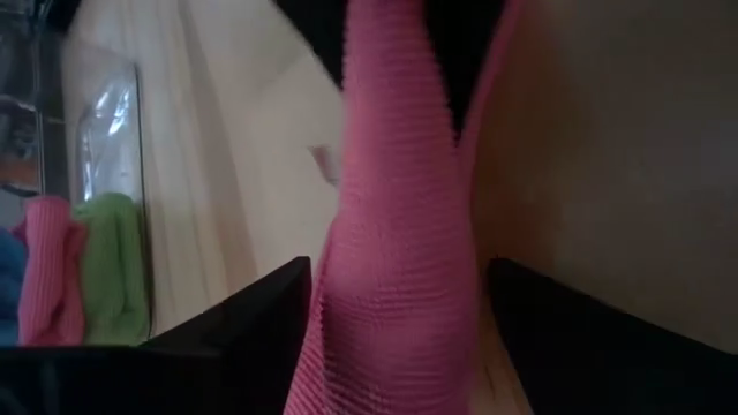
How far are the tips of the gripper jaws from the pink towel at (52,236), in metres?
0.226 metres

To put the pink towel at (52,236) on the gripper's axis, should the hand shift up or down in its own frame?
down

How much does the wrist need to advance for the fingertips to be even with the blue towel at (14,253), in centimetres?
10.2 centimetres

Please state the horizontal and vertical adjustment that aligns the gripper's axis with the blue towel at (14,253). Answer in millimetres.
224 millimetres to the left and 44 millimetres down

